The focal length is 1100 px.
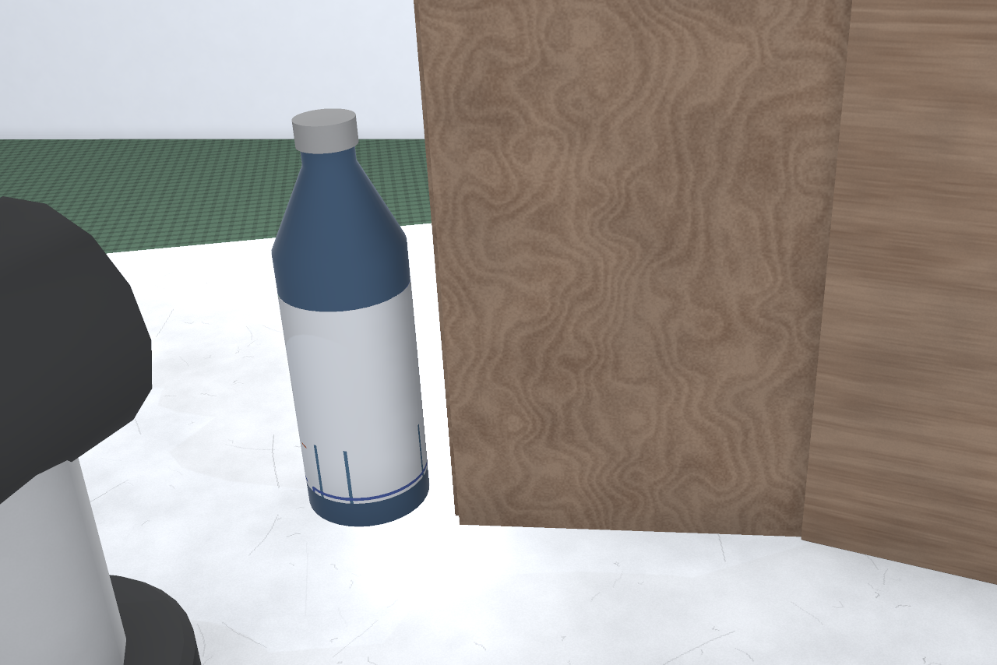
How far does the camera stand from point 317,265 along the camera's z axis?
20.29 inches

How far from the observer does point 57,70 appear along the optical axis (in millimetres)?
3633

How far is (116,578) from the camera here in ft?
1.635

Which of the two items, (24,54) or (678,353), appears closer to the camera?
(678,353)

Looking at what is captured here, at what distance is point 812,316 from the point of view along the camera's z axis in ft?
1.642

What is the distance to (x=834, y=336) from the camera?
49.5cm

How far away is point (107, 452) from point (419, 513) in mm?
206

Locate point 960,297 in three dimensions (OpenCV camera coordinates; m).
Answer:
(0.195, -0.015, 0.463)

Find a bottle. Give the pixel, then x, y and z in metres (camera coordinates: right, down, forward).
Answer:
(350, 332), at (-0.072, 0.000, 0.530)

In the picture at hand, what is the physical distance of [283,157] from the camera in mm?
3437

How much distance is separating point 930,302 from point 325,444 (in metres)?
0.297

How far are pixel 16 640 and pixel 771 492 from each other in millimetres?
346

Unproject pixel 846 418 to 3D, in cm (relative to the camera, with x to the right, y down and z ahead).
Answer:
(16.2, 4.0, 51.0)

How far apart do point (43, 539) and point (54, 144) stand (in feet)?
11.901

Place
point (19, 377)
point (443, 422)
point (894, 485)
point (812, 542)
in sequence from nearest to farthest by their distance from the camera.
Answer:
point (19, 377)
point (894, 485)
point (812, 542)
point (443, 422)

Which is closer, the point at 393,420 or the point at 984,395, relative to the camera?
the point at 984,395

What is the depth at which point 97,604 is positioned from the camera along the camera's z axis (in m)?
0.426

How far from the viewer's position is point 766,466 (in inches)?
21.25
